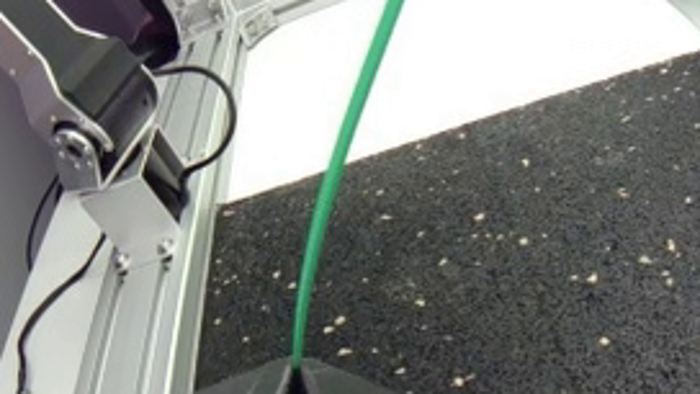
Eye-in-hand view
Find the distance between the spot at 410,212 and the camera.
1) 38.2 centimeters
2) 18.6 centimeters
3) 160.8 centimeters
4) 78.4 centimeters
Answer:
1
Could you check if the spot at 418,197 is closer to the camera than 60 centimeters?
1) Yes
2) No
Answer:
1
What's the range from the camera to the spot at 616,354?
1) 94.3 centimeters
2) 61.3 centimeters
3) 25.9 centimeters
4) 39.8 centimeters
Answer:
3
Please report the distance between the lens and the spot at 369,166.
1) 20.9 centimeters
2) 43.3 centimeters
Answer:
2
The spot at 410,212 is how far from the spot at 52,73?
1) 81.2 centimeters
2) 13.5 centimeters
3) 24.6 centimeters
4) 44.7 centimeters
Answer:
3
